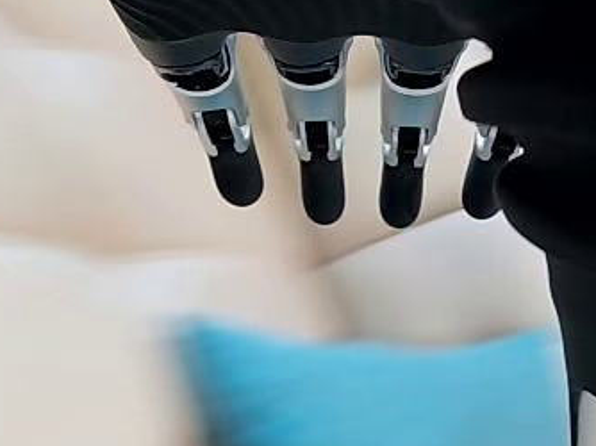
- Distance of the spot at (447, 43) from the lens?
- 10.4cm
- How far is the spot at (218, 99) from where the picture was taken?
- 14.8cm
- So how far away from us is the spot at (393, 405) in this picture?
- 35.5cm
